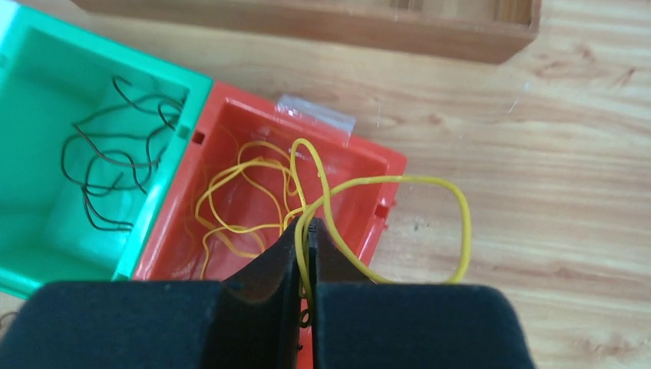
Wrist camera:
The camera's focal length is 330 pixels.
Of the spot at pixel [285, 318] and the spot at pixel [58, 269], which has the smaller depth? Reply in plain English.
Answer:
The spot at pixel [285, 318] is the nearer one.
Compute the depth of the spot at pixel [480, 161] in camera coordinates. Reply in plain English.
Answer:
The camera is 26.7cm from the spot at pixel [480, 161].
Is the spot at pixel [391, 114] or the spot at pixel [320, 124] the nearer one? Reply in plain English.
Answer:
The spot at pixel [320, 124] is nearer the lens.
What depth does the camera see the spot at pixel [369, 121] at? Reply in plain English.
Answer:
Depth: 26.8cm.
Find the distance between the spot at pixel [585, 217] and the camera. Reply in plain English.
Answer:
About 26.5cm from the camera.
